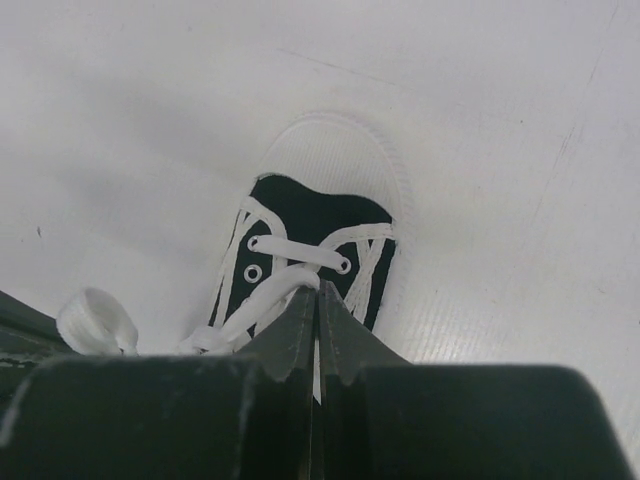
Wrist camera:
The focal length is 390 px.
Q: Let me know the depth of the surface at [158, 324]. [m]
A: 0.240m
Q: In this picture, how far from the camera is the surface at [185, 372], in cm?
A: 3.3cm
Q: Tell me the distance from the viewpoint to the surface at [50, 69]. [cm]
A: 27.7cm
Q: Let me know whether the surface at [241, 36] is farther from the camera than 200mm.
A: yes
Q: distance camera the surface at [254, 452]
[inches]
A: 1.4in
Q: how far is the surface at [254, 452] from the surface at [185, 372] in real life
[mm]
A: 10mm
